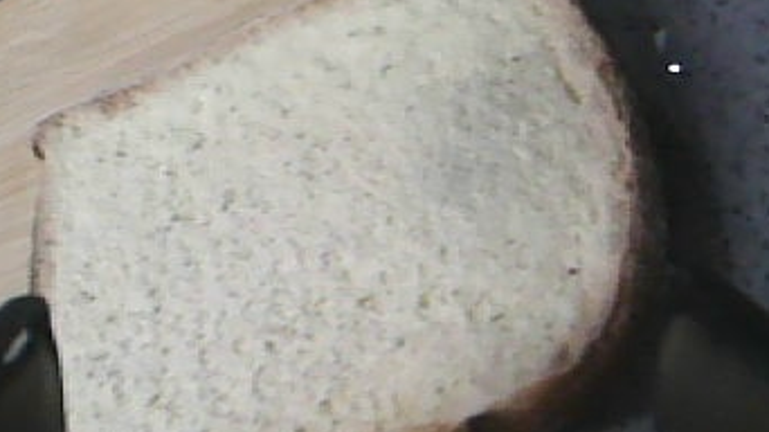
1. State the lateral offset of the bread with respect to the gripper tips. (in cm)
From here, 0.4 centimeters to the left.
2. Along the approach direction, how far is the bread past the fingertips? (in cm)
Approx. 8.7 centimeters.
